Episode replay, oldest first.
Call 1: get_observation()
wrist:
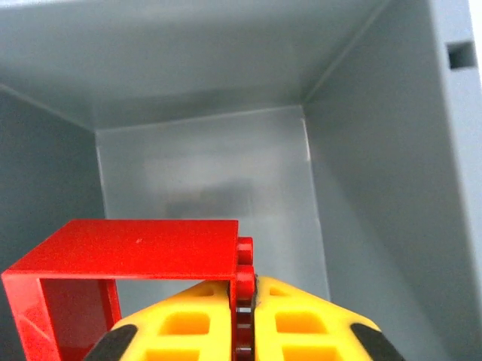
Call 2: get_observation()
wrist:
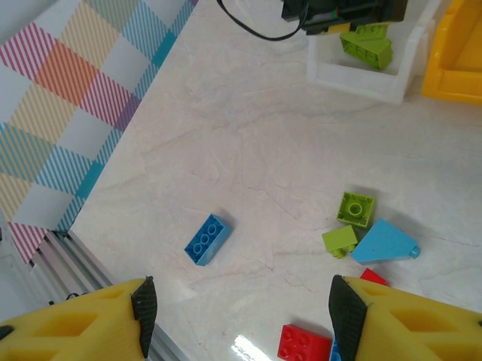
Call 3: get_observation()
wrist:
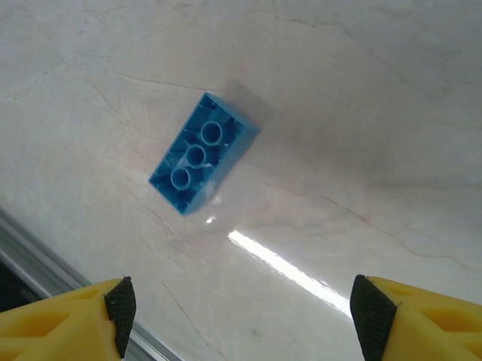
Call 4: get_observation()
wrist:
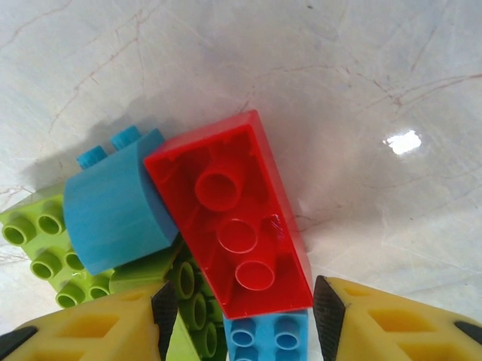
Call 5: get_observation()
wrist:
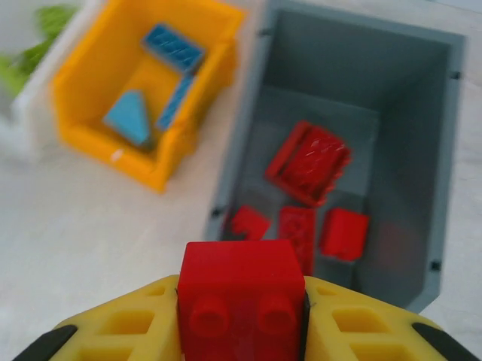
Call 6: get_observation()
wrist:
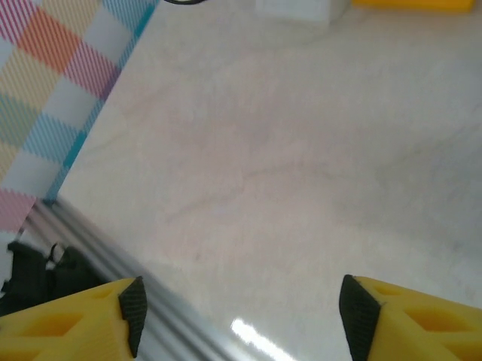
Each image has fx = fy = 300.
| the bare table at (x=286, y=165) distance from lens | 13.4in |
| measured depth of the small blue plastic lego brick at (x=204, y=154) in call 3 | 6.4in |
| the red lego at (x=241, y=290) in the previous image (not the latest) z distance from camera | 3.0in |
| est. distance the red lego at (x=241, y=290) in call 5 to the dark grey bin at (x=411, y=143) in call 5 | 8.9in |
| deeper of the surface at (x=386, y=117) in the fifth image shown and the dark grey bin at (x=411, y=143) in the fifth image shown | The surface at (x=386, y=117) in the fifth image shown |
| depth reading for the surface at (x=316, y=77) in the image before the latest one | 11.6in |
